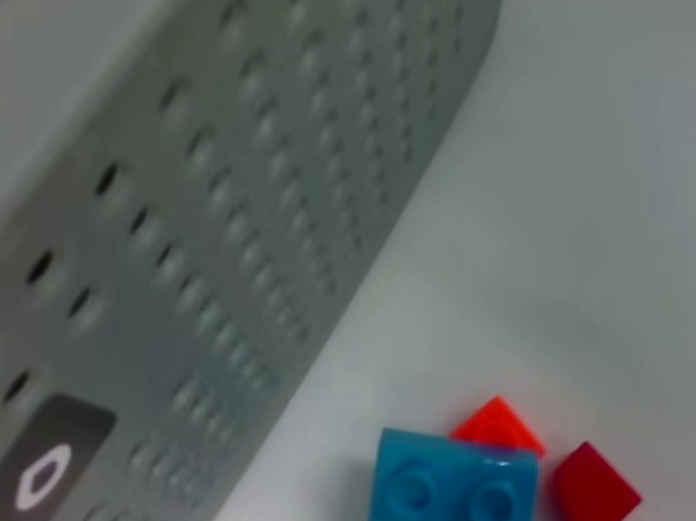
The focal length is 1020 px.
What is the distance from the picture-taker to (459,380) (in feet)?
0.712

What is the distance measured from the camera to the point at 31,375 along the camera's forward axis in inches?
3.99

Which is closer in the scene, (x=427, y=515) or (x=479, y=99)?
(x=427, y=515)

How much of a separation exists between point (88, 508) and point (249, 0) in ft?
0.227

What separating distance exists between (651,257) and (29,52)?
0.175 meters

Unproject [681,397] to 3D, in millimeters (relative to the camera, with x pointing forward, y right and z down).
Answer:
(212, 70, 29)

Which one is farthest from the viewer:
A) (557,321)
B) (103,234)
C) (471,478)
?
(557,321)

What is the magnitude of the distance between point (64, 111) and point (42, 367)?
40 millimetres

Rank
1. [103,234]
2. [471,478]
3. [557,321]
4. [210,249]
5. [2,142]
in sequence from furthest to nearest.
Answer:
[557,321]
[471,478]
[210,249]
[103,234]
[2,142]

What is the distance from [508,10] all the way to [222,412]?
0.421ft

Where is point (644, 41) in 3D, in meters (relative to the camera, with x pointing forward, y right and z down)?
(0.238, 0.069, -0.051)

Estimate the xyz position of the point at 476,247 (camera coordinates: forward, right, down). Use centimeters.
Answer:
(22.6, 2.8, -0.3)

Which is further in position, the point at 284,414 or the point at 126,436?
the point at 284,414

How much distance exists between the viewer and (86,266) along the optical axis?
0.100 metres

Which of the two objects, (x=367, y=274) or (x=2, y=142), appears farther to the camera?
(x=367, y=274)

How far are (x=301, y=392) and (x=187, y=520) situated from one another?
1.86 inches

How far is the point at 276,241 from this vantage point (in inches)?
5.76

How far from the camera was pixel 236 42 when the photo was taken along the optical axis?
105 millimetres

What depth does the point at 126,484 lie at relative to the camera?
141 millimetres

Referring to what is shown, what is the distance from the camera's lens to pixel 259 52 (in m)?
0.113

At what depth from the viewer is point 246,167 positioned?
123 millimetres

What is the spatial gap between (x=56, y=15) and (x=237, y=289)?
0.073m

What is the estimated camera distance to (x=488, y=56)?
0.239 meters
